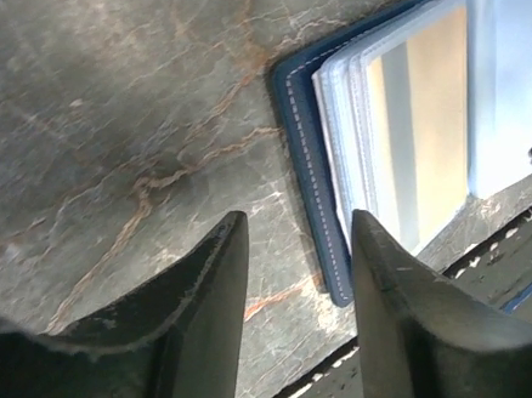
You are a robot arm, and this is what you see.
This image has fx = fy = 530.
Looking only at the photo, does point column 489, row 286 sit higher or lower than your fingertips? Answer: lower
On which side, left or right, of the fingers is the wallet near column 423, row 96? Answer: right
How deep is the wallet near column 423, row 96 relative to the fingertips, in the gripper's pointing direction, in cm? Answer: approx. 4.9 cm
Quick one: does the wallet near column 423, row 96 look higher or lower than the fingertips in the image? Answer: higher
